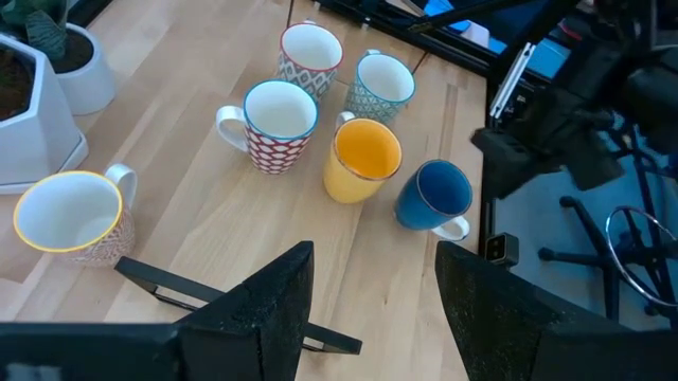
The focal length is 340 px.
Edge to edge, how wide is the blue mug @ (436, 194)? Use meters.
0.088 meters
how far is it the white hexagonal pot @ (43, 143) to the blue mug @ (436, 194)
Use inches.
18.2 inches
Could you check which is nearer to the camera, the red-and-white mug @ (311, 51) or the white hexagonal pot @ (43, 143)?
the white hexagonal pot
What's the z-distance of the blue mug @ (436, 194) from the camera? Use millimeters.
472 millimeters
